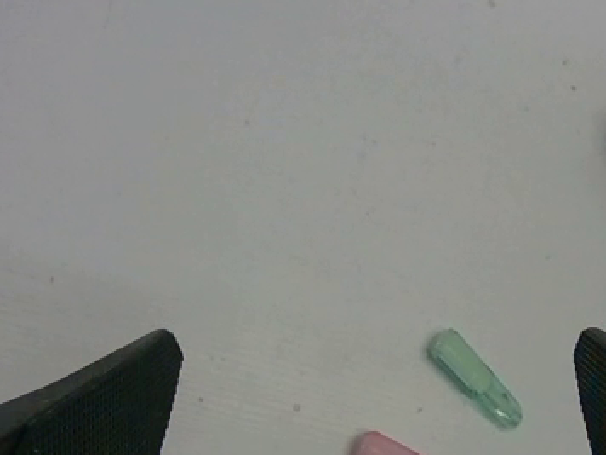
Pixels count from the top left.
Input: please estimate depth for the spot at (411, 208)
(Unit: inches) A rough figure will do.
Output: about 19 inches
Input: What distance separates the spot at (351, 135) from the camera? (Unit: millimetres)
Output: about 481 millimetres
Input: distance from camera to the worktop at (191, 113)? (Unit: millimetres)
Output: about 442 millimetres
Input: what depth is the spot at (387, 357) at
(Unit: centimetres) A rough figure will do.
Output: about 43 centimetres
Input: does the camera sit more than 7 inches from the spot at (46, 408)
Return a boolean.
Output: false
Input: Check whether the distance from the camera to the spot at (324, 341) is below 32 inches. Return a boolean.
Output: true
